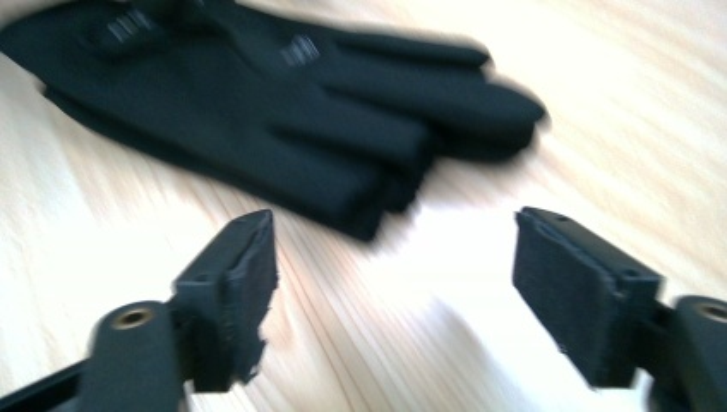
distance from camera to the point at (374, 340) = 12.3 cm.
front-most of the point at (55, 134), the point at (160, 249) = The point at (160, 249).
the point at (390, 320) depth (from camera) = 12.6 cm.
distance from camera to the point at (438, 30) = 20.4 cm.
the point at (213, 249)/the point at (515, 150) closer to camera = The point at (213, 249).
